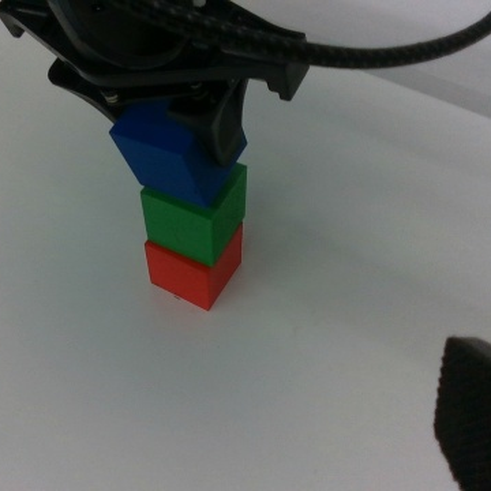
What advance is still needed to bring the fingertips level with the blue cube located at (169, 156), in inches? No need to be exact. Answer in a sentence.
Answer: The forward offset of the blue cube located at (169, 156) from the gripper's fingertips along the approach axis is 8 inches.
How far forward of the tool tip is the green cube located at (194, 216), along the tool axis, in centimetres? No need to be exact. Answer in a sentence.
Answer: The gripper's remaining advance to be level with the green cube located at (194, 216) is 25 centimetres.
